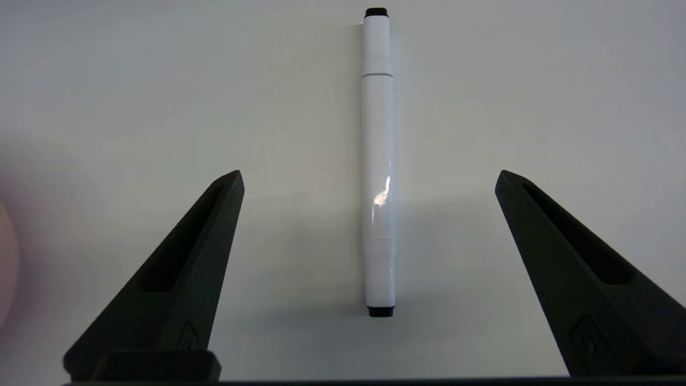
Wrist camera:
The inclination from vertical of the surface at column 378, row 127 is 88 deg.
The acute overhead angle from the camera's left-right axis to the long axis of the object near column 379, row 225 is 90 deg.
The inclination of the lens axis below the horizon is 82 deg.
